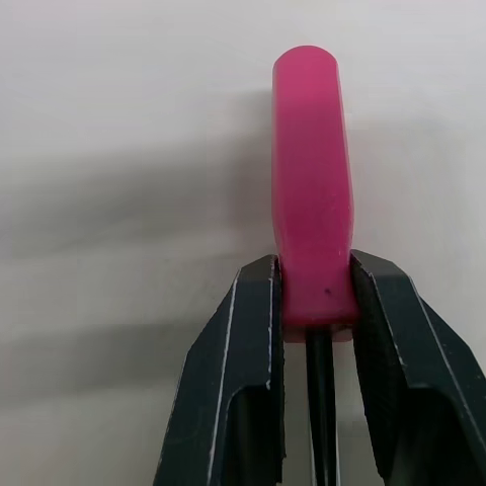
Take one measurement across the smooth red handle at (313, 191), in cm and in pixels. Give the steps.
True span ~ 1.9 cm
Opposite edges: (273, 194), (350, 190)
Apparent span = sqrt((350 - 273)**2 + (194 - 190)**2) = 77 px
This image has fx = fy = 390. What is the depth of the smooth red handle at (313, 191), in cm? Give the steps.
Distance from the camera = focal length * true span / apparent span = 390 * 1.9 / 77 = 9.6 cm
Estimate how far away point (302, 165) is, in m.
0.096
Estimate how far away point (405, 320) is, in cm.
6.6
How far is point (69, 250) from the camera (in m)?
0.111
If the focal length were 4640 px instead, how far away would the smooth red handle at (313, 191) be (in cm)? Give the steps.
Distance from the camera = focal length * true span / apparent span = 4640 * 1.9 / 77 = 114.5 cm
